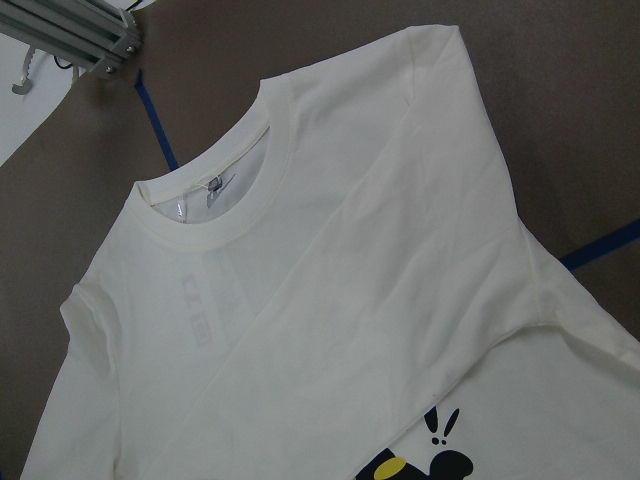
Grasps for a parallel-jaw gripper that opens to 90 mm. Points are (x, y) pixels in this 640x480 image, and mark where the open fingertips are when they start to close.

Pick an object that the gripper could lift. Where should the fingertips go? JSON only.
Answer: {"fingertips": [[64, 335], [90, 300]]}

